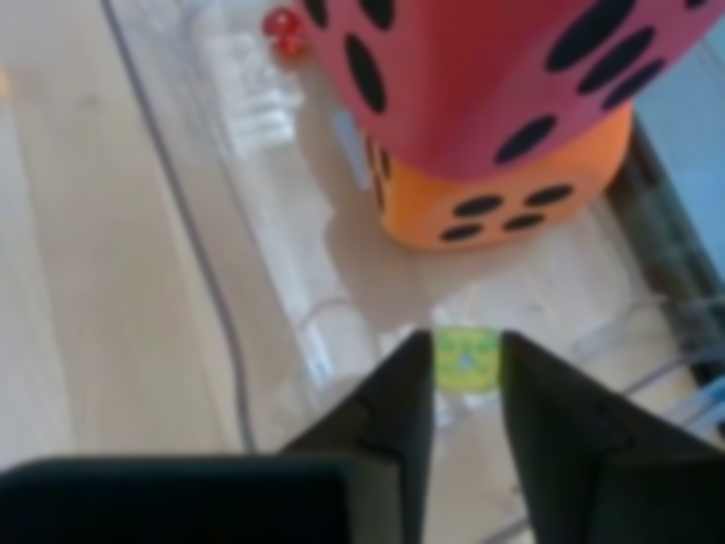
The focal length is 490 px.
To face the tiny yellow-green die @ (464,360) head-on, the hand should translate 0.2 cm to the left and 0.1 cm down.
